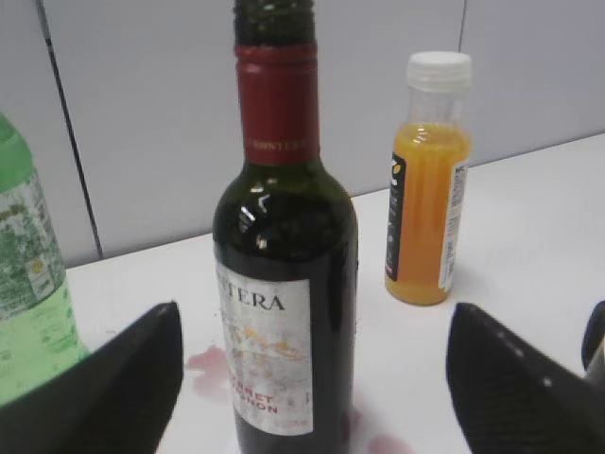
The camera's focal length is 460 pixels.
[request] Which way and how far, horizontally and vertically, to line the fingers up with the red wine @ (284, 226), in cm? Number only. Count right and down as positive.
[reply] -1.1, -0.3
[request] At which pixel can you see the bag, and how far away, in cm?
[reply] No bag in view.
